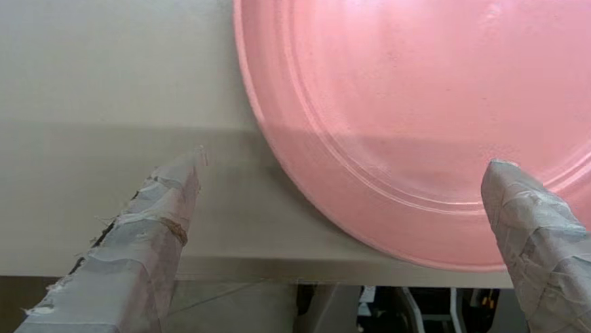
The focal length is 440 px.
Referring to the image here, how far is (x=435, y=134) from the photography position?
0.18 metres

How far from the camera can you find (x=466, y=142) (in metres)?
0.18

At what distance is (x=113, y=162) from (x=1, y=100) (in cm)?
4.6

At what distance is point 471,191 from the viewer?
0.19m

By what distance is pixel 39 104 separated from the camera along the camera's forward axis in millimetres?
171

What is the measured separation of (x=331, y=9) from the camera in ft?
0.55

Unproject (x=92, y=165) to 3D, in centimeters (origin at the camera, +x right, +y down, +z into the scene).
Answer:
(-8.2, 0.0, 17.8)

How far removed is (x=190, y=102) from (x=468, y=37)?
0.11m

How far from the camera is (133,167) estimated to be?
0.18m

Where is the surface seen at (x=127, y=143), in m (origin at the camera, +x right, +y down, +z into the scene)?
(-0.067, -0.009, 0.177)

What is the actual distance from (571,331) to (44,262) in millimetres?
194

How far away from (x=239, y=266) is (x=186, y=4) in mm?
109

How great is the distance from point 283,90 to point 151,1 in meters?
0.06

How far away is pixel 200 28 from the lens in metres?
0.17

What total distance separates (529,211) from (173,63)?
0.13m

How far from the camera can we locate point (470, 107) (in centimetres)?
18.2

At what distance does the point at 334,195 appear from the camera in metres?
0.17

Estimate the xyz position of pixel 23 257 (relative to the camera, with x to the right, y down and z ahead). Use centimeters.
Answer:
(-11.6, 3.9, 18.6)
